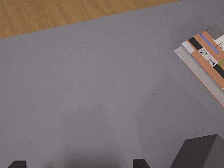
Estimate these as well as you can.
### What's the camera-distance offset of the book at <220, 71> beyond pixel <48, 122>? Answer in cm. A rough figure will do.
about 11 centimeters

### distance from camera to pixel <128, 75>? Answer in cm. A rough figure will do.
about 27 centimeters

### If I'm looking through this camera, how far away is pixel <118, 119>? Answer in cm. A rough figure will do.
about 24 centimeters

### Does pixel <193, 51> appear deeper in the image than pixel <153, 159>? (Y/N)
Y

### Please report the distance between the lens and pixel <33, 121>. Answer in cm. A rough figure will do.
about 20 centimeters

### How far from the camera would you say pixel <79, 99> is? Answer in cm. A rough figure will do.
about 23 centimeters

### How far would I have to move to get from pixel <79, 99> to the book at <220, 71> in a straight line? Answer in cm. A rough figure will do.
about 25 centimeters

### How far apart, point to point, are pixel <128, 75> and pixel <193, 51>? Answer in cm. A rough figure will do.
about 13 centimeters

